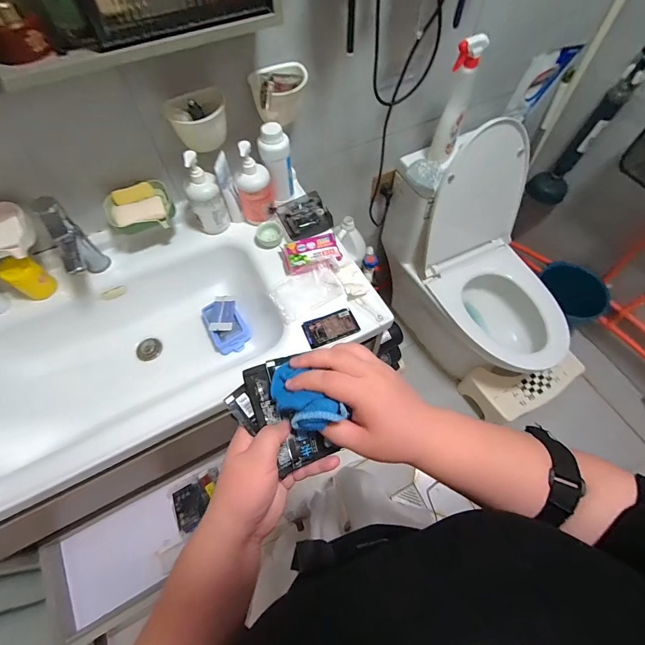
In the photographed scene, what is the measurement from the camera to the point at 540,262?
1.475 metres

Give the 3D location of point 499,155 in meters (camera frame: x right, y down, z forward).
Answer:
(0.529, -0.500, 1.023)

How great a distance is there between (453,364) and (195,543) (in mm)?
1313

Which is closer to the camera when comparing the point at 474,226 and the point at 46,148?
the point at 46,148

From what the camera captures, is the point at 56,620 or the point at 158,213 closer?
the point at 158,213

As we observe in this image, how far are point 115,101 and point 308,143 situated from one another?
41.4 cm

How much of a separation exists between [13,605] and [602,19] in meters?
2.187

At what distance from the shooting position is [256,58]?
26.08 inches

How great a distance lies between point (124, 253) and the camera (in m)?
0.806

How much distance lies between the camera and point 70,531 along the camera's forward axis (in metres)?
0.934

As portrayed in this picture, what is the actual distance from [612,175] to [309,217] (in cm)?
102.4

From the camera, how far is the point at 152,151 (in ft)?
2.328

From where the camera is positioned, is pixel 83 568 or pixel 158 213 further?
pixel 83 568

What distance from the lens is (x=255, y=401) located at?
30.8 cm

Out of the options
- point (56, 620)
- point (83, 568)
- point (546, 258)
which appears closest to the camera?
point (56, 620)

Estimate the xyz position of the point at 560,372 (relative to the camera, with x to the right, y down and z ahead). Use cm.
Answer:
(90.5, 18.8, 130.1)

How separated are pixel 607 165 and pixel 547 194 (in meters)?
0.234

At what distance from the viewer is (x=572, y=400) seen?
1538mm

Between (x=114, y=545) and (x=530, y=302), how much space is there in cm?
151.8

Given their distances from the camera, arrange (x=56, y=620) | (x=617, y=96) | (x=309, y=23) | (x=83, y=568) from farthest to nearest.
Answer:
1. (x=617, y=96)
2. (x=83, y=568)
3. (x=56, y=620)
4. (x=309, y=23)

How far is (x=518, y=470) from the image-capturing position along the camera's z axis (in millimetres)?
293

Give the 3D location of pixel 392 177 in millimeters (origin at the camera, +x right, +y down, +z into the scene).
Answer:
(220, -456, 1079)

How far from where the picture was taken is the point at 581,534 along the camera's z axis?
274 millimetres
